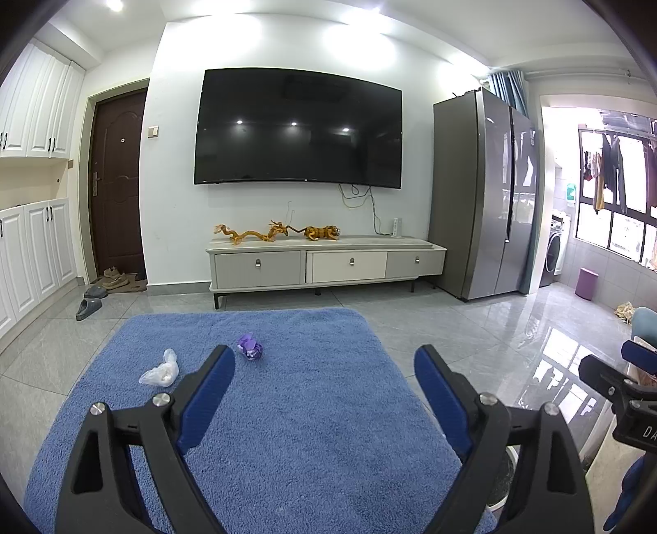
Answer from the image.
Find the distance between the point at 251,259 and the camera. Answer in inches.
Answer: 60.9 in
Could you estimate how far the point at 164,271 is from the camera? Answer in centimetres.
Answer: 167.4 cm
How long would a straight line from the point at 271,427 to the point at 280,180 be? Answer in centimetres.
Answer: 165.3 cm
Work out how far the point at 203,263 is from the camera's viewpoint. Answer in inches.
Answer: 68.7 in
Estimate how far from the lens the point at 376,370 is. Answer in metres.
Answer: 0.403 m
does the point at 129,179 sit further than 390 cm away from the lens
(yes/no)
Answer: No
